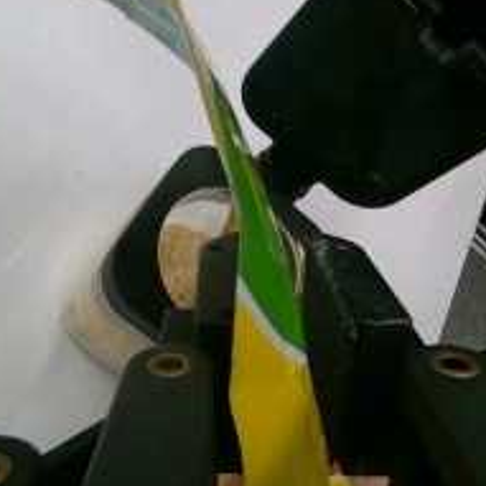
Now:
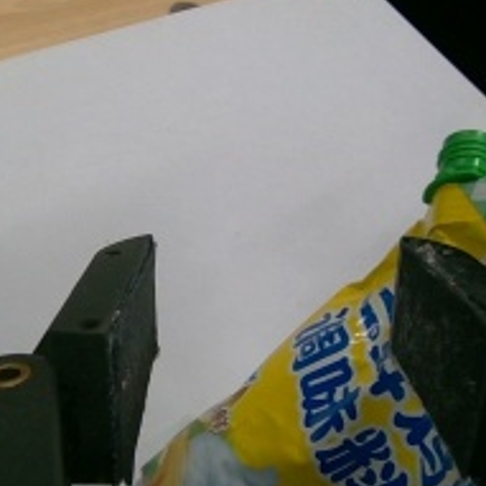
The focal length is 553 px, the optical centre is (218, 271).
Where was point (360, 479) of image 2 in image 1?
out of view
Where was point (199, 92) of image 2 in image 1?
out of view
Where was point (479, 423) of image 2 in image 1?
on the gripper
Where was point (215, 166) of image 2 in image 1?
out of view
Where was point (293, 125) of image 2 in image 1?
out of view
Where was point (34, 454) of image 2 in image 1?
on the gripper
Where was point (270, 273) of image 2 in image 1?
out of view
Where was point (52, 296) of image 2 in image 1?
out of view
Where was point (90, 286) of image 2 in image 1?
on the gripper
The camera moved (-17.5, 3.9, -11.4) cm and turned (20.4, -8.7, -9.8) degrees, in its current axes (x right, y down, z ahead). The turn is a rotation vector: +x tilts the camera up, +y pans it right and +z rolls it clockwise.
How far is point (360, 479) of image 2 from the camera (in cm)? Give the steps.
Match in image 1: out of view, so can't triangulate
Depth: about 14.8 cm
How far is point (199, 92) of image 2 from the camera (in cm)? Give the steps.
Match in image 1: out of view, so can't triangulate
Depth: about 38.9 cm
